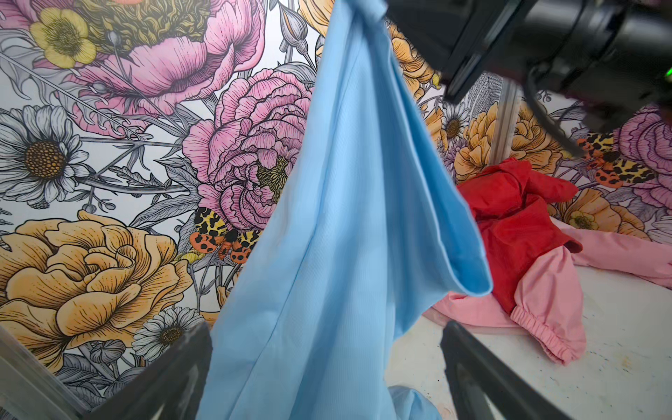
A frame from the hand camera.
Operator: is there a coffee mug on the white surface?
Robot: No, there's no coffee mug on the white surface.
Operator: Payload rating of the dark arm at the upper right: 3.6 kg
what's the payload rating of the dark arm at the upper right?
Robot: The dark arm's payload rating is 3.6 kg.
Operator: Pick the farther one: the red garment located at (x=516, y=218) or the surface at (x=290, y=92).
Robot: The red garment located at (x=516, y=218).
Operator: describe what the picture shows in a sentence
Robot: A dark robot arm holds up a light blue cloth over a white surface, with red and pink clothing lying behind it and a floral-patterned wall in the background.
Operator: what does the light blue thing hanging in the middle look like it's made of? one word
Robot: Fabric
